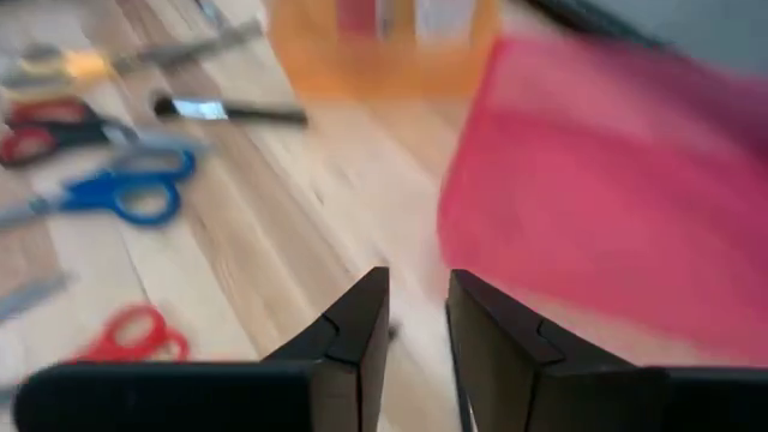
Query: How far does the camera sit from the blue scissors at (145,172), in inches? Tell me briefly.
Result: The depth is 12.1 in.
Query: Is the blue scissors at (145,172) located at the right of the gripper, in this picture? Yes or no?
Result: No
